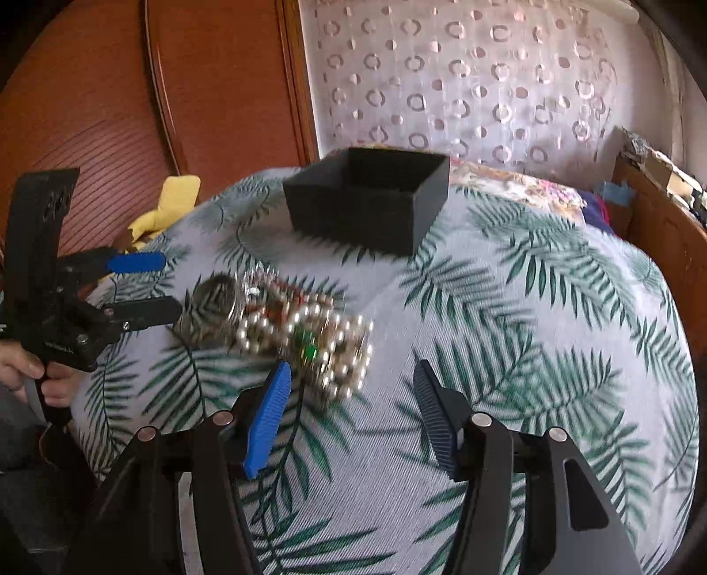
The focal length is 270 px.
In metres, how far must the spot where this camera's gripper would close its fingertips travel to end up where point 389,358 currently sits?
0.034

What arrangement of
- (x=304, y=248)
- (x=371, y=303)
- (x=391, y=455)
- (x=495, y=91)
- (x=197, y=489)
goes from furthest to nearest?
1. (x=495, y=91)
2. (x=304, y=248)
3. (x=371, y=303)
4. (x=391, y=455)
5. (x=197, y=489)

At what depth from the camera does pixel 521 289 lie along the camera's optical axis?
0.181m

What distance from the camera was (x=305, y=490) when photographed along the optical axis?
10.5cm

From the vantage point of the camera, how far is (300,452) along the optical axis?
12.0 centimetres

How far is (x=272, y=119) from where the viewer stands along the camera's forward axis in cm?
103.0

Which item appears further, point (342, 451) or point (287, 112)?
point (287, 112)

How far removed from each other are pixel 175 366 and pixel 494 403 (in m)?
0.210

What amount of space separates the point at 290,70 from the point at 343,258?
1333mm

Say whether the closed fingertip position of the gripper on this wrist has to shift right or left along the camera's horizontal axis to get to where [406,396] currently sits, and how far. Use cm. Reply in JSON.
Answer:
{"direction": "right", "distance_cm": 2.8}

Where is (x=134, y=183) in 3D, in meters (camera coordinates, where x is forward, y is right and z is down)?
(0.607, -0.702, -0.369)

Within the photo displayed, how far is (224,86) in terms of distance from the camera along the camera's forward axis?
2.394 ft

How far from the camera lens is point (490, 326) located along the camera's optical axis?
0.162 meters

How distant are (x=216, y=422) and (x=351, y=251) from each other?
0.613ft

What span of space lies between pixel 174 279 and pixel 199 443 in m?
0.239

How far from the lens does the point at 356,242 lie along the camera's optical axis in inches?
9.34

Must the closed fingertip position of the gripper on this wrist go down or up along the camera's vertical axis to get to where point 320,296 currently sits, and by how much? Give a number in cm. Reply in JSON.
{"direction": "up", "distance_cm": 3.8}

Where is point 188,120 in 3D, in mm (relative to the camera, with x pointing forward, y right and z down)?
(672, -573, -620)

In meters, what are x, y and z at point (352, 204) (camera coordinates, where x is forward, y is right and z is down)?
(0.209, 0.000, -0.075)

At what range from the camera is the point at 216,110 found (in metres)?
0.757

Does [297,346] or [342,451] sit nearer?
[342,451]

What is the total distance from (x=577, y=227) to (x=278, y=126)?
50.33 inches

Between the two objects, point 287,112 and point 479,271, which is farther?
point 287,112

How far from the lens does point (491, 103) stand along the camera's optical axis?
1.350 m

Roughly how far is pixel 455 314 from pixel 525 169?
2066 mm

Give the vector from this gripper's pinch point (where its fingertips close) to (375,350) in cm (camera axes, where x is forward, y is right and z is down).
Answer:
(3.2, 1.3, -0.5)

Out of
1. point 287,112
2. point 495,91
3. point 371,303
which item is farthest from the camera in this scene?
point 495,91
